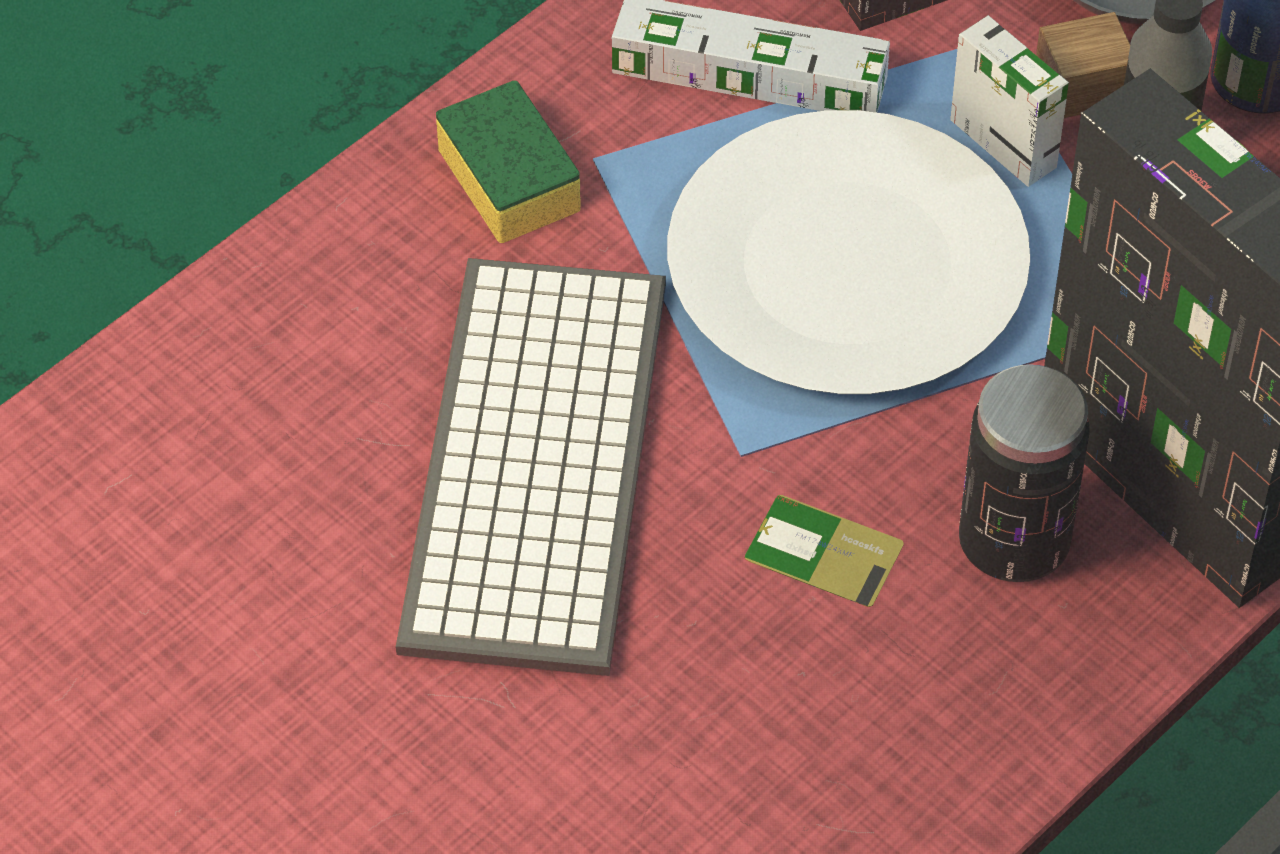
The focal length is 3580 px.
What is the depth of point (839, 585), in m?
2.20
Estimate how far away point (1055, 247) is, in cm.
235.1
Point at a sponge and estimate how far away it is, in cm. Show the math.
Position in the image: (508, 161)
Endpoints: (468, 98), (549, 223)
Size in pixels = sqrt((549 - 468)^2 + (223 - 98)^2) = 149 px
Physical size ≈ 10.2 cm
Depth = focal length * physical size / size in pixels = 3580 * 10.2 / 149 = 245.1 cm
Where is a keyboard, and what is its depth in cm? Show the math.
Position in the image: (534, 468)
Endpoints: (432, 451), (637, 480)
Size in pixels = sqrt((637 - 432)^2 + (480 - 451)^2) = 207 px
Physical size ≈ 13.1 cm
Depth = focal length * physical size / size in pixels = 3580 * 13.1 / 207 = 226.6 cm
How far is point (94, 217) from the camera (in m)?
3.58
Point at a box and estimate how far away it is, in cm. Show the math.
Position in the image: (749, 56)
Endpoints: (613, 32), (885, 81)
Size in pixels = sqrt((885 - 613)^2 + (81 - 32)^2) = 276 px
Physical size ≈ 18.7 cm
Depth = focal length * physical size / size in pixels = 3580 * 18.7 / 276 = 242.6 cm
